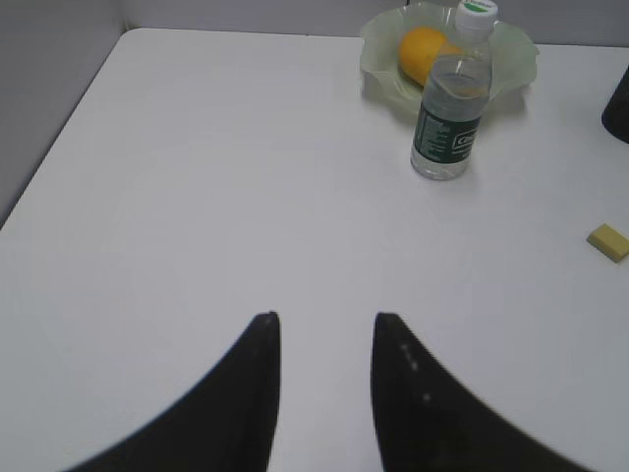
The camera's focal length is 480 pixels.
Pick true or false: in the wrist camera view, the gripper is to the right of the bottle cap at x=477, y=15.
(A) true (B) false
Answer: B
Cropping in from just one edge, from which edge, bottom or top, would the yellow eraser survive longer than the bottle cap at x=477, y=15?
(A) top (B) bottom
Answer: A
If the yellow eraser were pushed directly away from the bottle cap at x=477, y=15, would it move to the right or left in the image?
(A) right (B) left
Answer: A
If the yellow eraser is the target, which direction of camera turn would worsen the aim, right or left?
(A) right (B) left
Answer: B
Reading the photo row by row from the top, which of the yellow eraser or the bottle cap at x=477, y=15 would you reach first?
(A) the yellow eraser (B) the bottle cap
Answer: B
